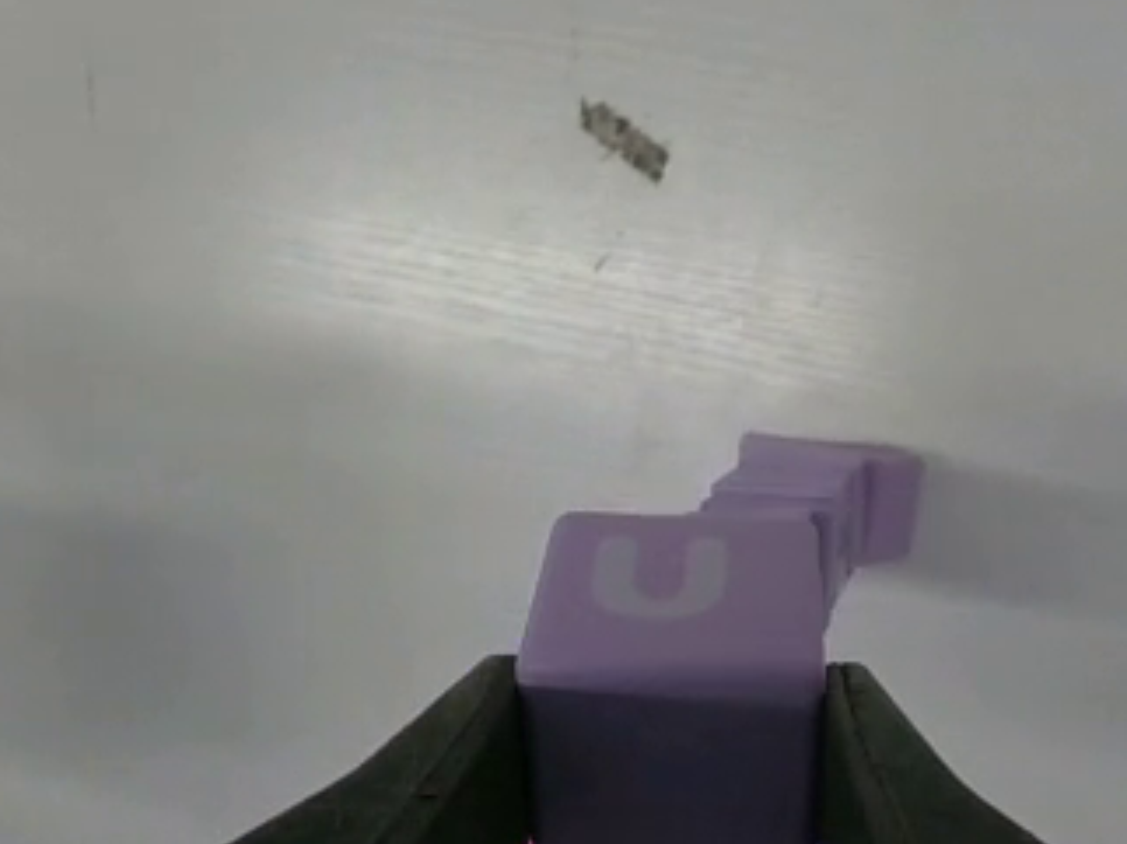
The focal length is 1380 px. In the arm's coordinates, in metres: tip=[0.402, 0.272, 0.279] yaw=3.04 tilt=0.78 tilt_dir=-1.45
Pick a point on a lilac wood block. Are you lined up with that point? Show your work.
Lilac wood block: at (670, 702)
Where the gripper would land if lowered straight down: (673, 691)
Gap right in the image ≈ 0.004 m
Gap up in the image ≈ 0.002 m
Image right, in the arm's axes = (cos(yaw), sin(yaw)) = (cos(3.04), sin(3.04)) = (-0.995, 0.101)
Image up, in the arm's axes = (-sin(yaw), cos(yaw)) = (-0.101, -0.995)
Move = gap right · image right + gap up · image up = 0.004 · (-0.995, 0.101) + 0.002 · (-0.101, -0.995) = (-0.004, -0.002) m
Goal = tip + move = (0.402, 0.272) + (-0.004, -0.002) = (0.398, 0.270) m
Distance to move = √((-0.004)² + (-0.002)²) = 0.004 m
Lined up (within 0.02 m)? 0.004 < 0.02, so yes
